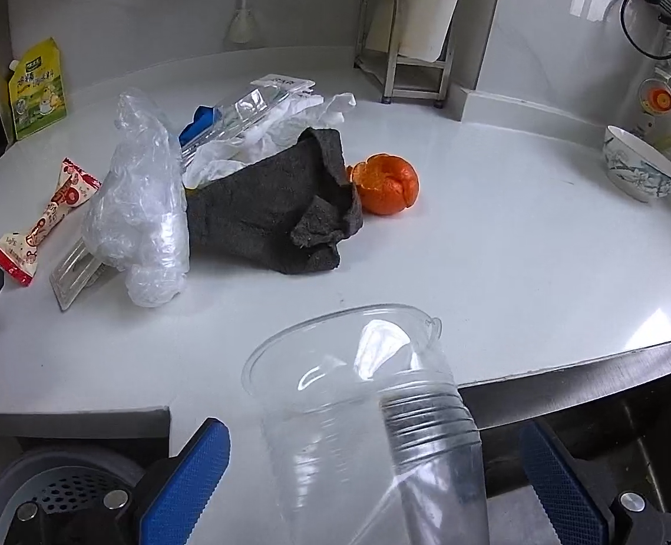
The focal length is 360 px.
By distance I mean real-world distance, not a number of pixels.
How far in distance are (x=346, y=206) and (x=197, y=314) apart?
96 mm

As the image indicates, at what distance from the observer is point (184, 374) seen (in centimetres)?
15.5

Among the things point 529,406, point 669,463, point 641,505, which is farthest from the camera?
point 669,463

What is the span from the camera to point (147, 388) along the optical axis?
0.149m

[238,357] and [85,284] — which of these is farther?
[85,284]

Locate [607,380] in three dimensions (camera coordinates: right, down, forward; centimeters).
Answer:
(15.3, 5.5, 15.5)

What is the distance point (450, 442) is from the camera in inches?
3.48

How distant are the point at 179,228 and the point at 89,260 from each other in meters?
0.089

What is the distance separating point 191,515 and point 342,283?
14.2 centimetres

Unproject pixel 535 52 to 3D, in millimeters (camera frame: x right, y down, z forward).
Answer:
(229, -284, 335)

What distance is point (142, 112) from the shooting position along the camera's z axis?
0.163 meters

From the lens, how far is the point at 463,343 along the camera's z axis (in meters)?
0.172

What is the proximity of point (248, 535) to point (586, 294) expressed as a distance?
241 millimetres

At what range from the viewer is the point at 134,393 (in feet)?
0.481

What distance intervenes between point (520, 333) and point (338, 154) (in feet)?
0.468

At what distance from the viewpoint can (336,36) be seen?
0.529 metres

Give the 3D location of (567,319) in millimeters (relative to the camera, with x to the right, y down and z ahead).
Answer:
(140, 24, 186)

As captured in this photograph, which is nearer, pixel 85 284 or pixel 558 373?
pixel 558 373

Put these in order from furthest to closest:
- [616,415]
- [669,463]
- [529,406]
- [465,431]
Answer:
1. [669,463]
2. [616,415]
3. [529,406]
4. [465,431]

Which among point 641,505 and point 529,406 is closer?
point 641,505

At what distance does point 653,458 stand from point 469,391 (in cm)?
37.1

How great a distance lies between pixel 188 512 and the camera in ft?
0.248

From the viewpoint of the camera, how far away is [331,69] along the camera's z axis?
21.61 inches
